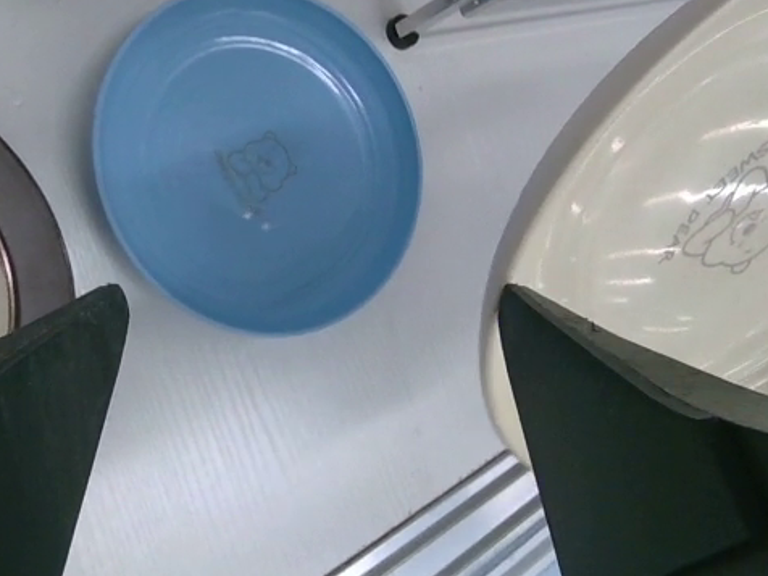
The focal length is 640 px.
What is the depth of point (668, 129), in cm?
16.3
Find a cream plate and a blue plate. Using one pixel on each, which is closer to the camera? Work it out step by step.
Cream plate: at (670, 218), depth ≈ 18.2 cm
Blue plate: at (257, 157), depth ≈ 37.2 cm
Depths: 18.2 < 37.2
Closer: cream plate
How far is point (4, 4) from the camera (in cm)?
31.5
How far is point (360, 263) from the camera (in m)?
0.389
